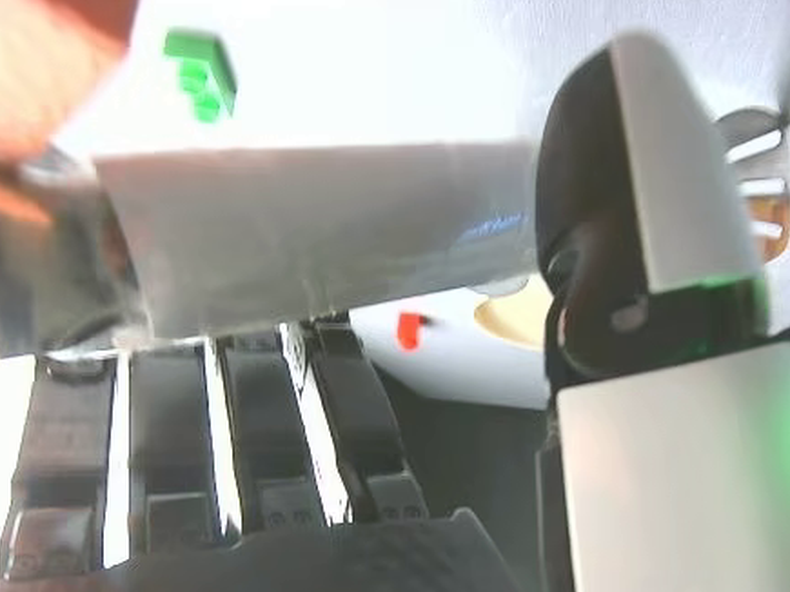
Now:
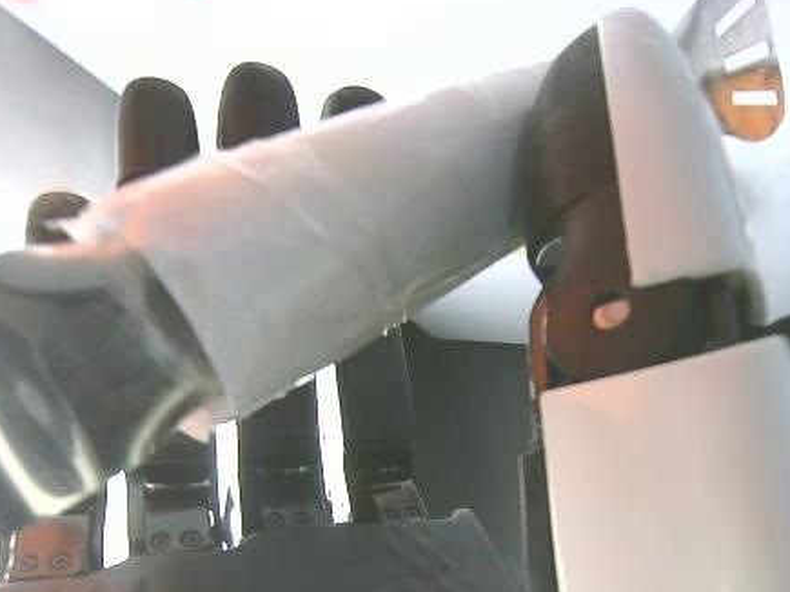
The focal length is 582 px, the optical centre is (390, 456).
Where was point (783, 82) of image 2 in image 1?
out of view
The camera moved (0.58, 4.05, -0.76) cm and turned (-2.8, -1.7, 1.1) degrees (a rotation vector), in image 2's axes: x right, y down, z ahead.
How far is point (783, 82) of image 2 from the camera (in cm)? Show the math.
In image 1: out of view, so can't triangulate
Depth ≈ 21.8 cm
